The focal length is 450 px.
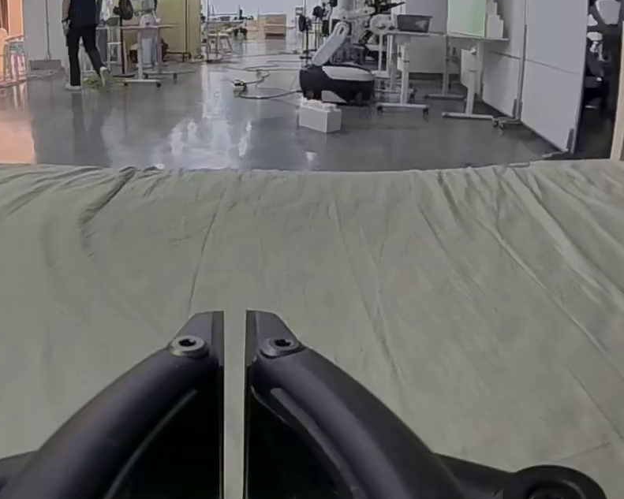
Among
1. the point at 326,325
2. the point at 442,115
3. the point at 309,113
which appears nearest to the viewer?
the point at 326,325

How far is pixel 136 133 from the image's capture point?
3123mm

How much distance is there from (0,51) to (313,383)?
25.433 ft

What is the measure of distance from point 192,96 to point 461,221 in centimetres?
408.6

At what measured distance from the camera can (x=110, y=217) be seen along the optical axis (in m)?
0.73

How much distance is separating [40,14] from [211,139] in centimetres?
476.2

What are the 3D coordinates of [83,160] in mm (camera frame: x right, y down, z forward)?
(-1450, -517, 2563)

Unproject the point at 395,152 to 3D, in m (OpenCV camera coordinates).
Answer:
(0.539, -0.594, 2.794)

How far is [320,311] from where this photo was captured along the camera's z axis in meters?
0.55

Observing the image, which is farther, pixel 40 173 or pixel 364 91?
pixel 364 91

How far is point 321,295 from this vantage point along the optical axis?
1.914 ft

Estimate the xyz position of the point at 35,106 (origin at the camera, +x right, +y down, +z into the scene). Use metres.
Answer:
(-2.764, -1.317, 3.746)

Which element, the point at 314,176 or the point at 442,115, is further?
the point at 442,115

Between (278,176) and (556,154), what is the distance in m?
2.40

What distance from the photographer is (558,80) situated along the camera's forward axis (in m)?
2.61

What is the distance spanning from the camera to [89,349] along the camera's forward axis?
44.4cm

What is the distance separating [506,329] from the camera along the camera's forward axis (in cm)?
52.6

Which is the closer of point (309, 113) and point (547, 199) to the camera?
point (547, 199)

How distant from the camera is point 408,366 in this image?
47.6 cm

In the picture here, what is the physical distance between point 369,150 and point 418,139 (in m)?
0.49

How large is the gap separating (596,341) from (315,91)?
373.8cm

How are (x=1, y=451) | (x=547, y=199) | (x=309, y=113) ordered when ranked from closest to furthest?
(x=1, y=451) < (x=547, y=199) < (x=309, y=113)

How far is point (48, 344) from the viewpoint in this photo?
437mm
